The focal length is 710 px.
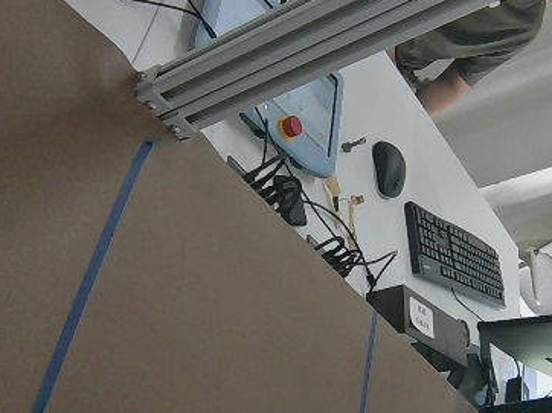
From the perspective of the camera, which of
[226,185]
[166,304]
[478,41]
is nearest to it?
[166,304]

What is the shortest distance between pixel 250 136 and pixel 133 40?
7.97 inches

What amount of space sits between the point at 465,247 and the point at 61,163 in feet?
3.52

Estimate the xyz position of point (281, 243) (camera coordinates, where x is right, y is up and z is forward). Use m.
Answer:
(0.006, -0.041, 0.786)

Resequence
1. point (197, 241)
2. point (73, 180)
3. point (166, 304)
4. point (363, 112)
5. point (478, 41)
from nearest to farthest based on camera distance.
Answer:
1. point (73, 180)
2. point (166, 304)
3. point (197, 241)
4. point (363, 112)
5. point (478, 41)

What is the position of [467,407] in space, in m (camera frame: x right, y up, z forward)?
(0.296, -0.312, 1.061)

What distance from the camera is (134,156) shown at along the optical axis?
0.64m

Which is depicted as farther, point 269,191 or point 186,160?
point 269,191

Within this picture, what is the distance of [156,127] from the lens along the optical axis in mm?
675

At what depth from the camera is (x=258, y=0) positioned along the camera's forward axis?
1.04 metres

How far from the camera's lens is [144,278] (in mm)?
613

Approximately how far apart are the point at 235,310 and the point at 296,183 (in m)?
0.22

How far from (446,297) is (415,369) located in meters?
0.43

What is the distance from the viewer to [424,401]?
95.7cm

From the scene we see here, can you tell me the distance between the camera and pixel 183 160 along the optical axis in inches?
27.34

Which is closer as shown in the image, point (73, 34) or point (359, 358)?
point (73, 34)

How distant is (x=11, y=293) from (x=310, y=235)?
0.57 meters

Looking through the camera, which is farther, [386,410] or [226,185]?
[386,410]

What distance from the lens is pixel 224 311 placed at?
682 millimetres

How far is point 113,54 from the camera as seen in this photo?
25.86 inches

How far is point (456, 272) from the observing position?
139.5 cm

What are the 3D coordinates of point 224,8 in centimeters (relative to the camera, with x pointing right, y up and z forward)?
(-6.6, 26.1, 97.0)

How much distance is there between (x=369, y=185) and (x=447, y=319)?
0.881 feet
